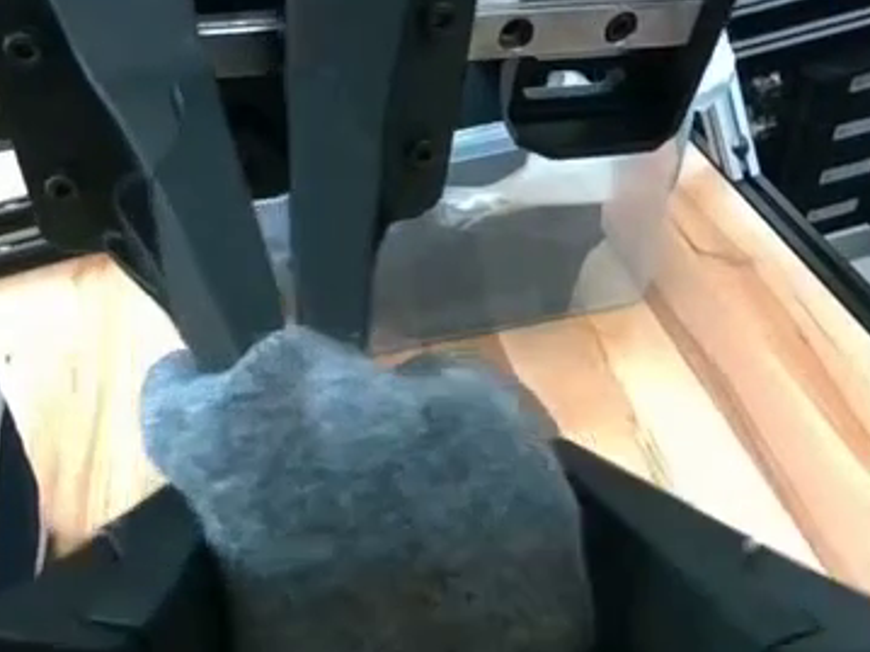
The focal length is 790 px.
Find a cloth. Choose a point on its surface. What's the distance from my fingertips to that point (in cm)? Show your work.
Where the fingertips would meet: at (403, 490), depth ≈ 11.0 cm
Cloth: at (369, 481), depth ≈ 7.7 cm
Ahead = object depth − fingertip depth = 7.7 − 11.0 = -3.3 cm
Right of the fingertips ≈ -0.6 cm
Down from the fingertips ≈ -0.6 cm
Distance = √(ahead² + right² + down²) = √((-3.3)² + (-0.6)² + (-0.6)²) = 3.4 cm
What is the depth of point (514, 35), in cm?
14.8
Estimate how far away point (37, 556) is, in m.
0.390
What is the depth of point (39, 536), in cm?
40.1
